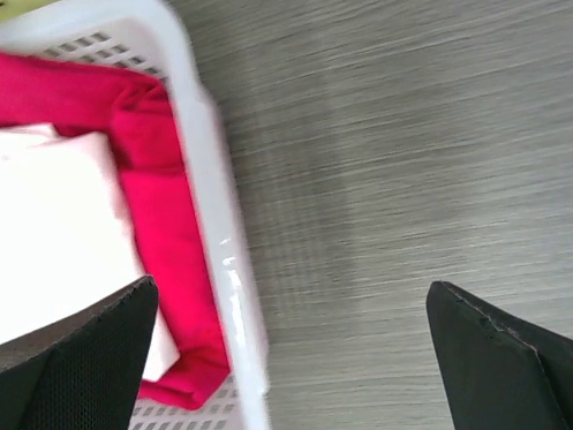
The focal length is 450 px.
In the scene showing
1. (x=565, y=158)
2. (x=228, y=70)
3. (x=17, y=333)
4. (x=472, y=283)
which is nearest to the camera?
(x=565, y=158)

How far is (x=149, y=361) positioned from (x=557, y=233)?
0.27m

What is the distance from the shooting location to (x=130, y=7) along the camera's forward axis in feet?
0.70

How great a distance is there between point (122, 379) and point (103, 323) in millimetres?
21

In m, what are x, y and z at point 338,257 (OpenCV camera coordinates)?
(0.035, 0.029, 0.305)

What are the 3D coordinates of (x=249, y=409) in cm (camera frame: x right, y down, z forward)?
(-1.8, 9.5, 21.8)

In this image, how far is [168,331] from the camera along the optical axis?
0.30 m

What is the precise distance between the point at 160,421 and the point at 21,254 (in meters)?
0.14

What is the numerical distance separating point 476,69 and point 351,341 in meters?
0.19

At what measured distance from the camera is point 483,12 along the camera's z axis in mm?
259

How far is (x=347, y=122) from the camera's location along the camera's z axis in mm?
292

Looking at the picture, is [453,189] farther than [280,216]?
No

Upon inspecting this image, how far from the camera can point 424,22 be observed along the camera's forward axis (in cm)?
27.0

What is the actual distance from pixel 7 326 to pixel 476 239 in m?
0.34

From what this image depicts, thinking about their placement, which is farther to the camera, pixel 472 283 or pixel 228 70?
pixel 228 70

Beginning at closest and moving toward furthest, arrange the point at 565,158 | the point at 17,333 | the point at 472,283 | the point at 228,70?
the point at 565,158 < the point at 472,283 < the point at 228,70 < the point at 17,333

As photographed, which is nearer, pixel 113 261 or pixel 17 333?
pixel 113 261

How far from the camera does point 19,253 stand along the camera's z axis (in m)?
0.30

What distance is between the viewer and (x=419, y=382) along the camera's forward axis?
0.30 m

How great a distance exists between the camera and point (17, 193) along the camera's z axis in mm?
284

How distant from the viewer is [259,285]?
0.33 m

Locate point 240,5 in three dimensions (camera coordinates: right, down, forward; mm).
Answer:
(-30, -138, 304)

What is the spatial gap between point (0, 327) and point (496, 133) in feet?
1.21
